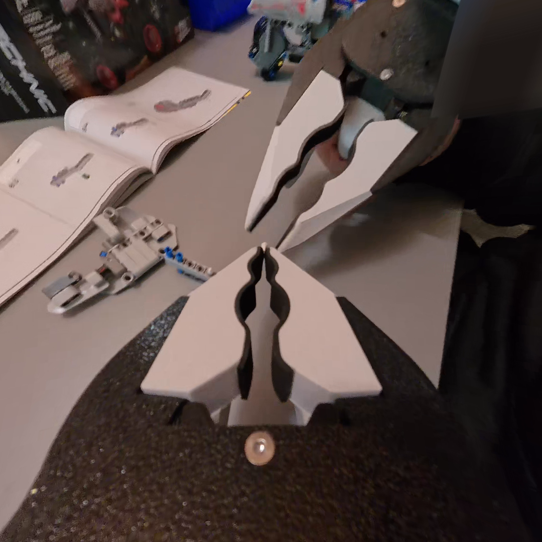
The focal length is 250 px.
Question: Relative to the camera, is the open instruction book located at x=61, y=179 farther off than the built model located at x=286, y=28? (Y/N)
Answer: N

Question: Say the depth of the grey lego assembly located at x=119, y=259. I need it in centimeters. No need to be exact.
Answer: 18 centimeters

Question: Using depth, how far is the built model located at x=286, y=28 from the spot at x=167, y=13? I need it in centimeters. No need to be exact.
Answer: 17 centimeters

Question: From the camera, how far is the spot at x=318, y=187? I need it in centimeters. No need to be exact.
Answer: 25 centimeters

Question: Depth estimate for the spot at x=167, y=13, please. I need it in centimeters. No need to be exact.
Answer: 35 centimeters

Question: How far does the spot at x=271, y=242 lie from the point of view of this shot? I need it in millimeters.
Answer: 217 millimeters

